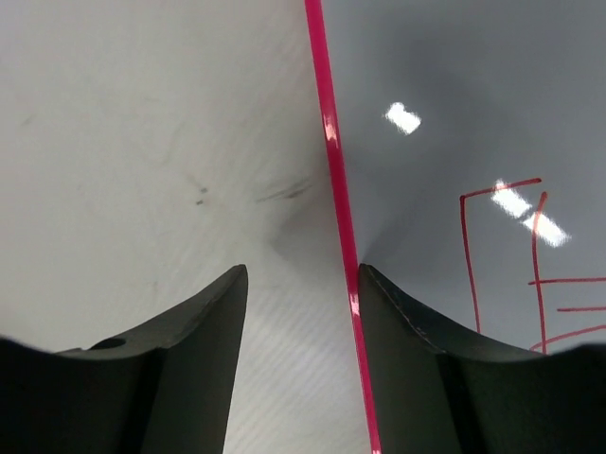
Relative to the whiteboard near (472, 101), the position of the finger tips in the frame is lower.
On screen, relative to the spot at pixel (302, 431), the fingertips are higher.
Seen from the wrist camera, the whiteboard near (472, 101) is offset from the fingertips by 6.0cm right.
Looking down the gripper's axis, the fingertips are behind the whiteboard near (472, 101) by 3.4cm.
